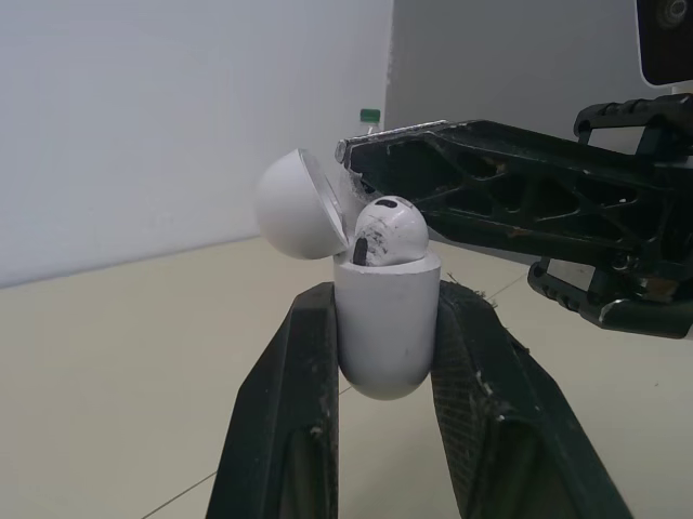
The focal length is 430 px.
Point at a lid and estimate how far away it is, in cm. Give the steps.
Location: (298, 207)
Edge pixels: (276, 161), (315, 259)
Size in the image = sqrt((315 - 276)^2 + (259 - 161)^2) = 105 px
True size: about 2.0 cm
Depth = focal length * true size / size in the image = 430 * 2.0 / 105 = 8.2 cm
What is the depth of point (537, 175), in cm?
8.7
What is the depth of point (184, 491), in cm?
25.3
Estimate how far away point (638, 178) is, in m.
0.090
